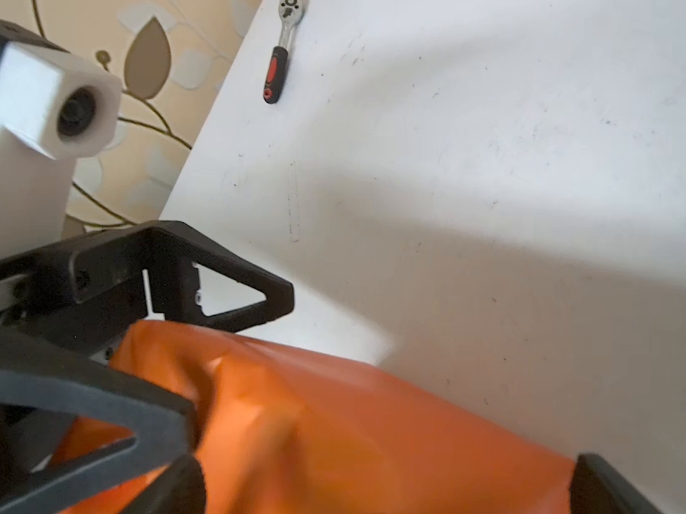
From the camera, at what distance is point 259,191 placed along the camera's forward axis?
44.4cm

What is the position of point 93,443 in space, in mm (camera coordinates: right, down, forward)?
(-79, 56, 146)

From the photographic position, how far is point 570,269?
19.2 cm

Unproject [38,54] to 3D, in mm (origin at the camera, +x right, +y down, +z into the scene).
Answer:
(-100, -63, 148)

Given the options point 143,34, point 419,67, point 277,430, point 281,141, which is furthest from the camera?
point 143,34

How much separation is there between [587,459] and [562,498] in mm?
47

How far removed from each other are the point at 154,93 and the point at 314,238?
46.5cm

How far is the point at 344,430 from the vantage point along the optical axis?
0.330 ft

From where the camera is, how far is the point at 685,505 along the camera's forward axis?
13.9 centimetres

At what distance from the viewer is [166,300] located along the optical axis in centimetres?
23.8

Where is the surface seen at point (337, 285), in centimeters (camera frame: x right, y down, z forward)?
(-0.1, 1.9, 31.0)

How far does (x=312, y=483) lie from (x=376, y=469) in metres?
0.01

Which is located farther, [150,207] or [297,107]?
[150,207]

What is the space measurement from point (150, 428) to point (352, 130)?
0.930ft

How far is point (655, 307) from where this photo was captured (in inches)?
6.37

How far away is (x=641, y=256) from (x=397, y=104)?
0.21 meters

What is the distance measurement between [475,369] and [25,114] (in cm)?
21.0

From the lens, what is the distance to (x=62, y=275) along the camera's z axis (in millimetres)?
182

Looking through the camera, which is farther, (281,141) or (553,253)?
(281,141)

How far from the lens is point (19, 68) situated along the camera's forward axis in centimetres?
14.5

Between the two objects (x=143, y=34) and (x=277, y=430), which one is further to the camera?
(x=143, y=34)

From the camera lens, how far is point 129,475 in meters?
0.13

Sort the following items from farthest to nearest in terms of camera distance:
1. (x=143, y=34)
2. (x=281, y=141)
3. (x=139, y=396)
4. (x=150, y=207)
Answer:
(x=150, y=207) → (x=143, y=34) → (x=281, y=141) → (x=139, y=396)
